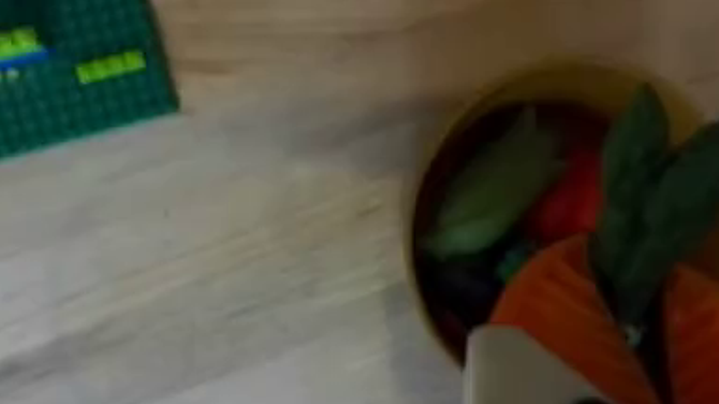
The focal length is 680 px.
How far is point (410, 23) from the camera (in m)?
0.371
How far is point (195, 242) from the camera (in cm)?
35.8
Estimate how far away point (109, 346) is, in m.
0.353
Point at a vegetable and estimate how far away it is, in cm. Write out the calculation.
Location: (513, 169)
Opposite edges: (466, 169), (517, 220)
Size in pixels = √((517 − 466)² + (220 − 169)²) = 72 px
True size ≈ 3.2 cm
Depth = focal length × true size ÷ size in pixels = 680 × 3.2 ÷ 72 = 30.2 cm
